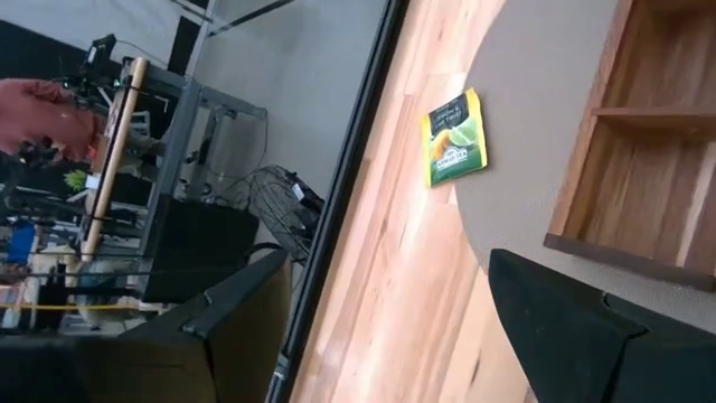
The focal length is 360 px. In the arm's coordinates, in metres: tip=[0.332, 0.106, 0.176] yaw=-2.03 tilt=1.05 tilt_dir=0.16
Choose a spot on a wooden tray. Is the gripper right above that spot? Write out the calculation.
Wooden tray: pixel (634, 211)
Spot straight below the gripper: (582, 319)
Error right in the image ≈ 0.043 m
Error up in the image ≈ 0.057 m
Image right, in the arm's axes = (cos(yaw), sin(yaw)) = (cos(-2.03), sin(-2.03)) = (-0.443, -0.896)
Image up, in the arm's axes = (-sin(yaw), cos(yaw)) = (0.896, -0.443)
Move = error right × image right + error up × image up = 0.043 × (-0.443, -0.896) + 0.057 × (0.896, -0.443) = (0.032, -0.064) m
New position = tip + move = (0.332, 0.106) + (0.032, -0.064) = (0.364, 0.042) m
Length of the move = √(0.032² + (-0.064)²) = 0.072 m
Lined up (within 0.02 m)? 0.072 ≥ 0.02, so no
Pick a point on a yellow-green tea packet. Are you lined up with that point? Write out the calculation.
Yellow-green tea packet: pixel (453, 133)
Spot straight below the gripper: (582, 319)
Error right in the image ≈ -0.064 m
Error up in the image ≈ 0.165 m
Image right, in the arm's axes = (cos(yaw), sin(yaw)) = (cos(-2.03), sin(-2.03)) = (-0.443, -0.896)
Image up, in the arm's axes = (-sin(yaw), cos(yaw)) = (0.896, -0.443)
Move = error right × image right + error up × image up = -0.064 × (-0.443, -0.896) + 0.165 × (0.896, -0.443) = (0.176, -0.016) m
New position = tip + move = (0.332, 0.106) + (0.176, -0.016) = (0.508, 0.090) m
Length of the move = √(0.176² + (-0.016)²) = 0.177 m
Lined up (within 0.02 m)? 0.177 ≥ 0.02, so no
